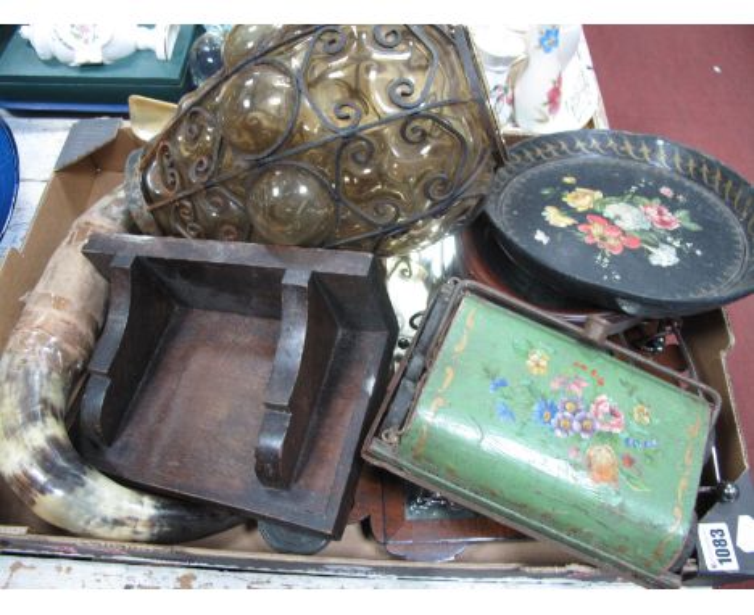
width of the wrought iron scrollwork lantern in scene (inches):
6.6
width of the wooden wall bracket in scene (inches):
9.4
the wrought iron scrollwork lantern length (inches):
10.9
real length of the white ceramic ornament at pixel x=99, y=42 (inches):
7.3
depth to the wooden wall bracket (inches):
33.7
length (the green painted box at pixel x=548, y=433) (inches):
10.3
